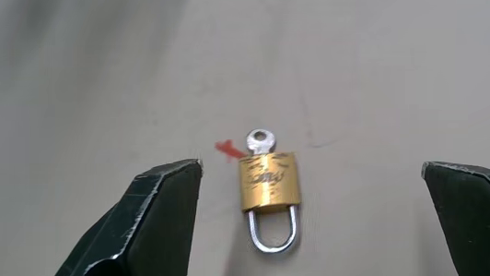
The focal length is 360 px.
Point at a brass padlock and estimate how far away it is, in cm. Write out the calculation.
Position in the image: (269, 185)
Edge pixels: (241, 192), (298, 189)
Span in pixels = √((298 - 241)² + (192 - 189)²) = 57 px
Physical span ≈ 2.2 cm
Distance from the camera = focal length × physical span / span in pixels = 360 × 2.2 / 57 = 13.9 cm
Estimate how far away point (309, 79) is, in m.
0.170
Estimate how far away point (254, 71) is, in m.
0.173
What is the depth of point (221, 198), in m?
0.141
